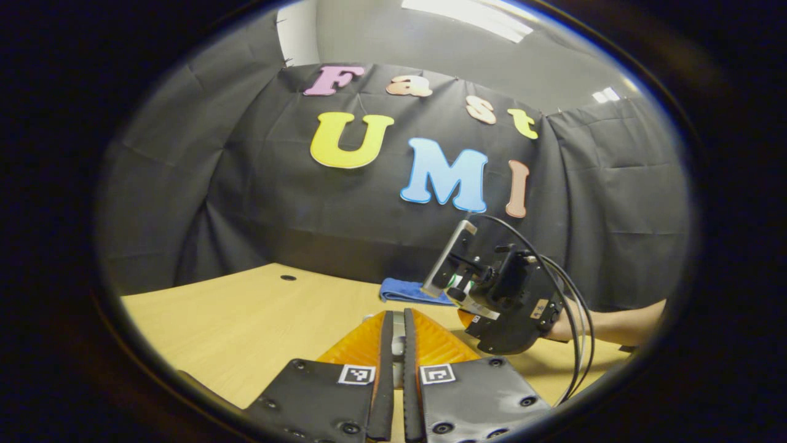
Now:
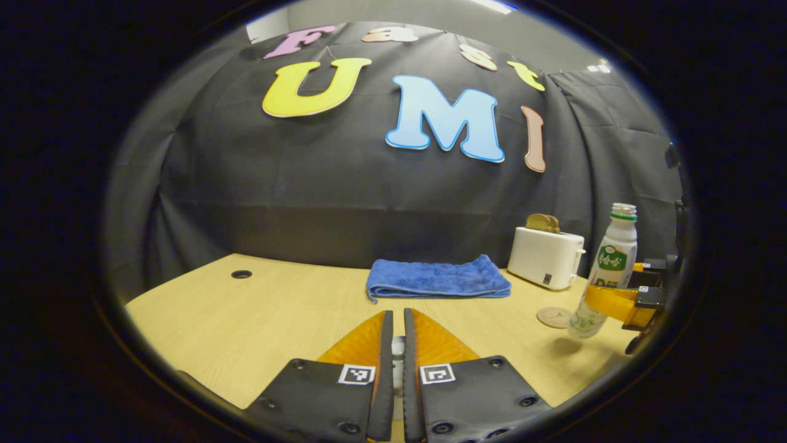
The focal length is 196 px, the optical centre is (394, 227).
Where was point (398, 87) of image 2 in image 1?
[412, 149]
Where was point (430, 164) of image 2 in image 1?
[430, 213]
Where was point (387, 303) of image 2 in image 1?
[393, 304]
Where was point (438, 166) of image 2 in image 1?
[435, 215]
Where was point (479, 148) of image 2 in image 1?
[467, 202]
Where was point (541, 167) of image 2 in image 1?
[521, 213]
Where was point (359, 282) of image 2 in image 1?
[373, 291]
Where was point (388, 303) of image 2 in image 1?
[394, 303]
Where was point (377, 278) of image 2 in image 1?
[386, 289]
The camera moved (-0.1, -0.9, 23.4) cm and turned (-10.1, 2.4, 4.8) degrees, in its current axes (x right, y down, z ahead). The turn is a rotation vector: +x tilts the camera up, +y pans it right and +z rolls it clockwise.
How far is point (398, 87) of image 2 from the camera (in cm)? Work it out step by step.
In image 1: (412, 149)
Lens distortion: too large to triangulate
Depth ~ 46.3 cm
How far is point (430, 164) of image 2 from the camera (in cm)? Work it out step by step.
In image 1: (430, 213)
Lens distortion: too large to triangulate
Depth ~ 50.6 cm
